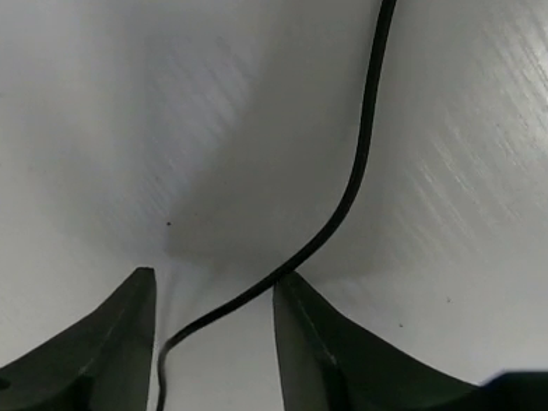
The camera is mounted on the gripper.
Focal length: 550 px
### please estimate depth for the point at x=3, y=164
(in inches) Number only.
6.1

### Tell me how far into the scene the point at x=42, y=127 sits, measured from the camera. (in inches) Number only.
5.7

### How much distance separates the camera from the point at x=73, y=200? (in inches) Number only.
6.1

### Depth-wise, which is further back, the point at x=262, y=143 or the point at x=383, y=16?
point at x=262, y=143

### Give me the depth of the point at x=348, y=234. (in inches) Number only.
5.5

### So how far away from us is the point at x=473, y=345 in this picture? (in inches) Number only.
5.8

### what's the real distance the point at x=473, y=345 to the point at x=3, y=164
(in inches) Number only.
5.5

